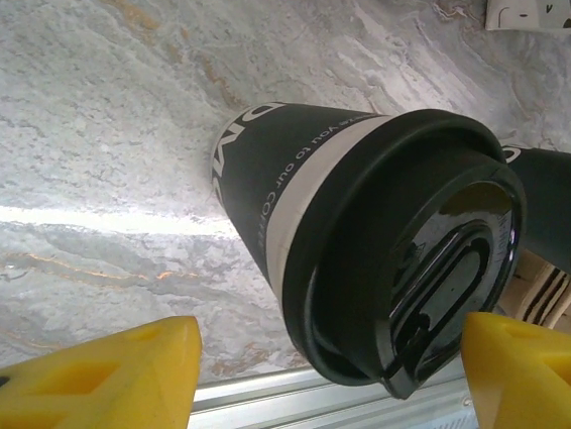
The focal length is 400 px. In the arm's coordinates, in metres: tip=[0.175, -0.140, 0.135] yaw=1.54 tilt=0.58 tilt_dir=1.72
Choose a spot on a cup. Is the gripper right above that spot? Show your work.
Cup: at (377, 222)
Where the gripper would land: (316, 322)
Offset right in the image ~ 0.014 m
Offset up in the image ~ 0.025 m
Image right, in the arm's axes = (cos(yaw), sin(yaw)) = (cos(1.54), sin(1.54)) = (0.031, 1.000)
Image up, in the arm's axes = (-sin(yaw), cos(yaw)) = (-1.000, 0.031)
Move = offset right * image right + offset up * image up = 0.014 * (0.031, 1.000) + 0.025 * (-1.000, 0.031) = (-0.025, 0.015) m
Target = tip + move = (0.175, -0.140) + (-0.025, 0.015) = (0.150, -0.125) m
Length of the move = sqrt((-0.025)**2 + 0.015**2) = 0.029 m
Lined up (within 0.02 m)? 0.029 >= 0.02, so no
